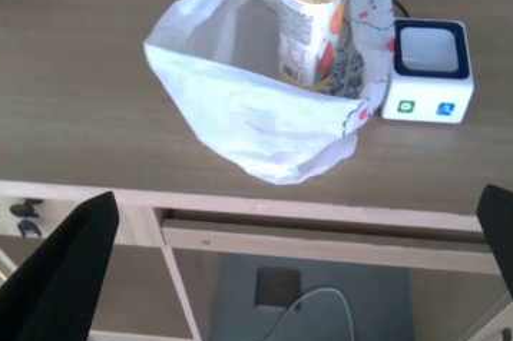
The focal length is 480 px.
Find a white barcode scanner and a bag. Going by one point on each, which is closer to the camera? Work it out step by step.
White barcode scanner: pixel (432, 85), depth ≈ 52.2 cm
Bag: pixel (278, 128), depth ≈ 46.8 cm
Depths: 46.8 < 52.2
Closer: bag
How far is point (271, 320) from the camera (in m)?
1.179
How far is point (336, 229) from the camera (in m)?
0.593
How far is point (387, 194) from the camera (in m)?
0.502
